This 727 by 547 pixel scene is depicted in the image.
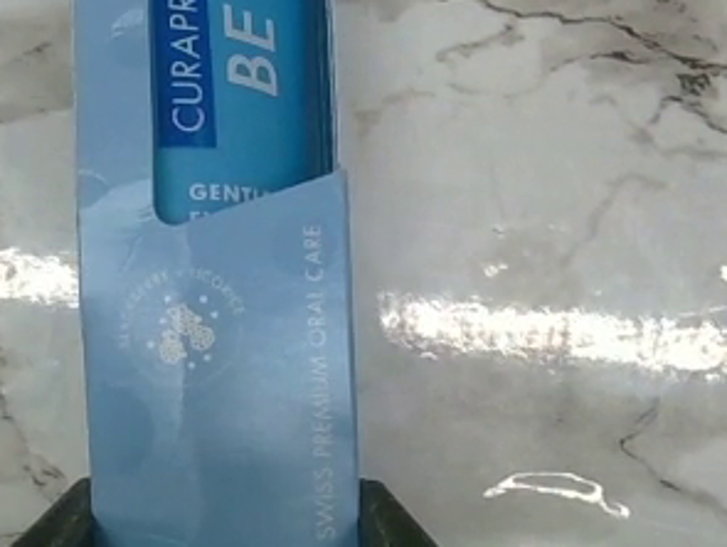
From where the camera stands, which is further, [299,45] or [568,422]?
[568,422]

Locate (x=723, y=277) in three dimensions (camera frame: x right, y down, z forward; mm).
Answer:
(63, 1, 177)

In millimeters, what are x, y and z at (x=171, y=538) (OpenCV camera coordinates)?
(-25, 35, 122)

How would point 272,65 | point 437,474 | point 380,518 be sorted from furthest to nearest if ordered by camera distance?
point 437,474 → point 272,65 → point 380,518

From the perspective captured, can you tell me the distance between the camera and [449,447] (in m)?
0.167

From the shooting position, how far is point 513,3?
18.4 centimetres

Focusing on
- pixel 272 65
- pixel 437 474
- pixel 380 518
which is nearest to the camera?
pixel 380 518

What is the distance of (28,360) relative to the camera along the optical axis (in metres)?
0.164

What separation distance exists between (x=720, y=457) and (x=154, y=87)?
114mm

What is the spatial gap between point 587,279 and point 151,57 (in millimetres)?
85

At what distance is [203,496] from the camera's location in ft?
0.405

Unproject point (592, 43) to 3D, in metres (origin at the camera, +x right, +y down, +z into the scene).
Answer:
(0.041, -0.041, 0.184)

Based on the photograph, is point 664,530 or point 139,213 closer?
point 139,213

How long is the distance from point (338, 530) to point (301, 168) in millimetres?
52

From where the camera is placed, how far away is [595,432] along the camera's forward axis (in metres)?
0.170

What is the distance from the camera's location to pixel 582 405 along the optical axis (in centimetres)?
17.1

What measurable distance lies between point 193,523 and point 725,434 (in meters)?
0.098

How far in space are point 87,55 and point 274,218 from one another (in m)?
0.034

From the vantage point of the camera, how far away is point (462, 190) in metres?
0.176

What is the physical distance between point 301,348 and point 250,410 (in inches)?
0.42

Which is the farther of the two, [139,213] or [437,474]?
[437,474]

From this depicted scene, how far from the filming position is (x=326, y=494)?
12.5 cm

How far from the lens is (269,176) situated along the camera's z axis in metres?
0.139
